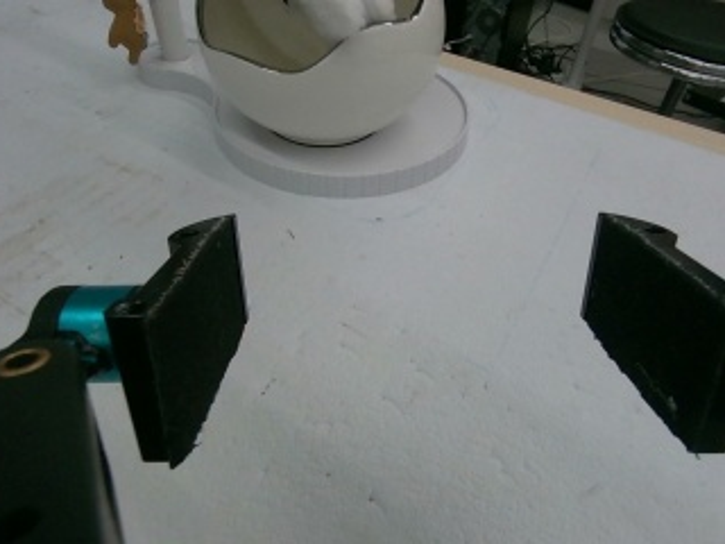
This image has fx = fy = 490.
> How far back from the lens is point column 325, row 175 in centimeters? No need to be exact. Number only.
27
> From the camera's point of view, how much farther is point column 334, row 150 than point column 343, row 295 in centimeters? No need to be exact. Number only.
6
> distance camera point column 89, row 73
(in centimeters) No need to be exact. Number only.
37
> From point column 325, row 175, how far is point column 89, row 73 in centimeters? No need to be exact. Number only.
23
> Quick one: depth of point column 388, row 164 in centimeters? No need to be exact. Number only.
28
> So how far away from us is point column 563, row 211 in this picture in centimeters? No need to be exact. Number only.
28
